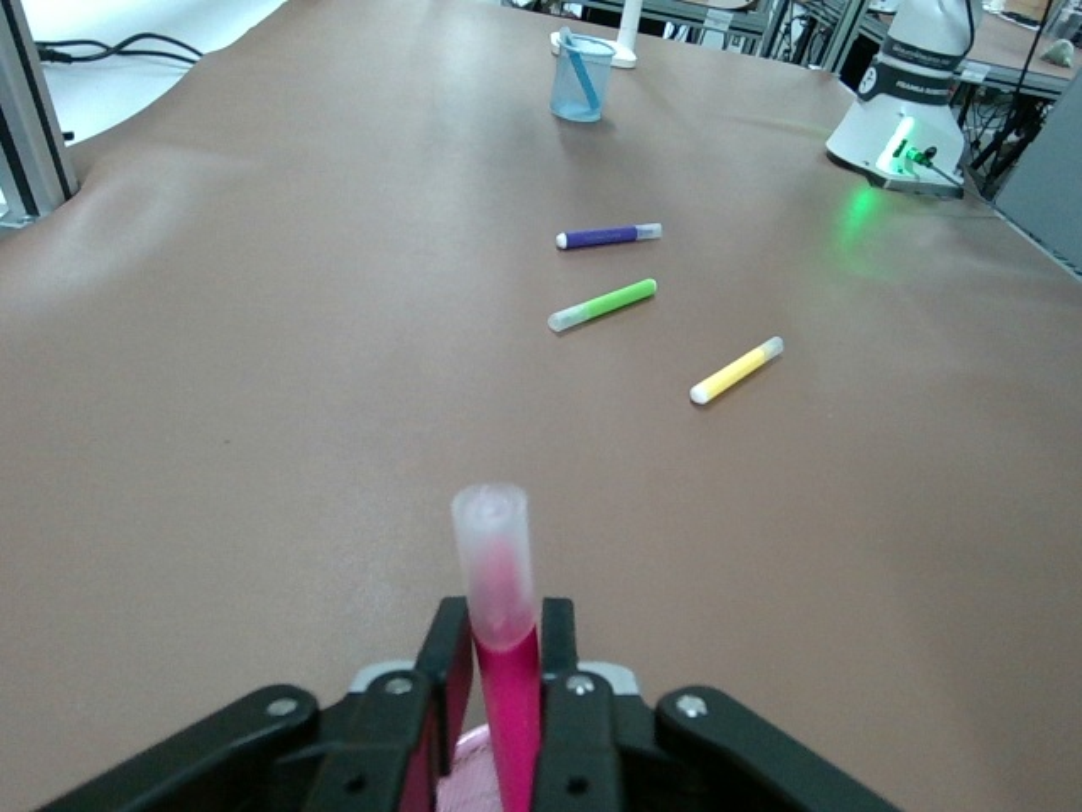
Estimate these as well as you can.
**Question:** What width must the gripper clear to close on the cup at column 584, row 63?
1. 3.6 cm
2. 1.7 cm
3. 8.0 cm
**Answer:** 3

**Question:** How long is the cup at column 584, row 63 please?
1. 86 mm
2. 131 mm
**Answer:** 2

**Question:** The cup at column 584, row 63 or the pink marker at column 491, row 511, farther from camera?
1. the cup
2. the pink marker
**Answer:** 1

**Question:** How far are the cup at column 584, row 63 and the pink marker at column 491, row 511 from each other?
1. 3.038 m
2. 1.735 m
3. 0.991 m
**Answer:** 3

